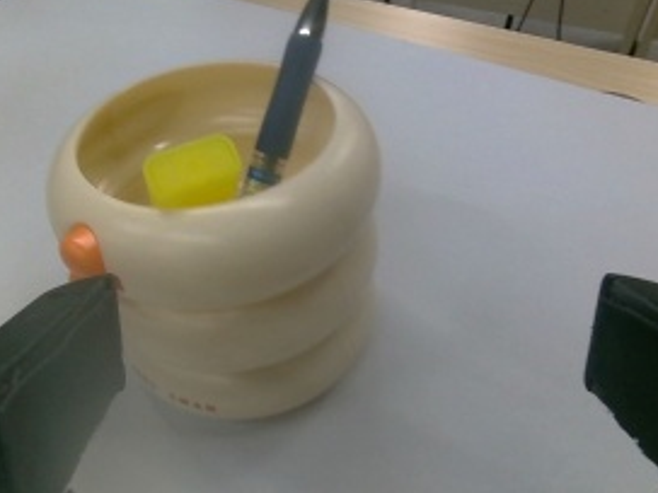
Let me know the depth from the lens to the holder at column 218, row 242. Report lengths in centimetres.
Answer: Roughly 13.0 centimetres
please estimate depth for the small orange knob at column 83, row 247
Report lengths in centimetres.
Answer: Roughly 13.2 centimetres
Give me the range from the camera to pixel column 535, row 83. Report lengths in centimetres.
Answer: Roughly 35.4 centimetres
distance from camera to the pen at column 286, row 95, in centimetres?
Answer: Roughly 16.5 centimetres
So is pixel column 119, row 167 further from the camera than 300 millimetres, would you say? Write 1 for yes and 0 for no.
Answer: 0
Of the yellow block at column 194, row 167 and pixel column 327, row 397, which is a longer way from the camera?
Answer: Pixel column 327, row 397
